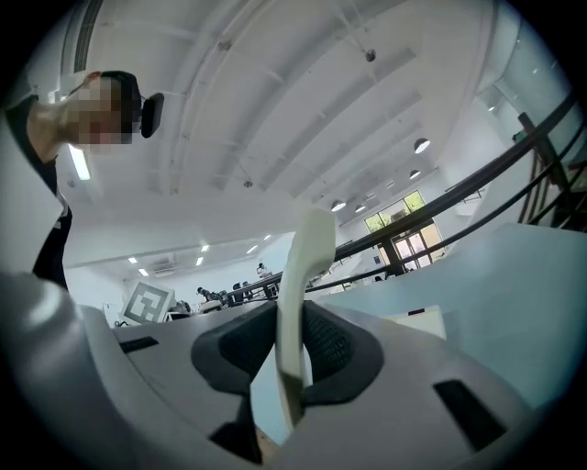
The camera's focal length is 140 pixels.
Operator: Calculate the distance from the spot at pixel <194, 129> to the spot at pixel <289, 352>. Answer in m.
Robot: 2.992 m
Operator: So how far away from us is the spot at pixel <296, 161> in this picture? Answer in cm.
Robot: 394.3 cm
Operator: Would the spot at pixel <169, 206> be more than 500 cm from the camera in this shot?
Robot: no
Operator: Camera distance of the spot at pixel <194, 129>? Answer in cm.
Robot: 174.7 cm
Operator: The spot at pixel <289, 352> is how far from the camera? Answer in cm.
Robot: 8.3 cm
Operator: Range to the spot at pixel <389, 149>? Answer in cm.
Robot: 399.1 cm
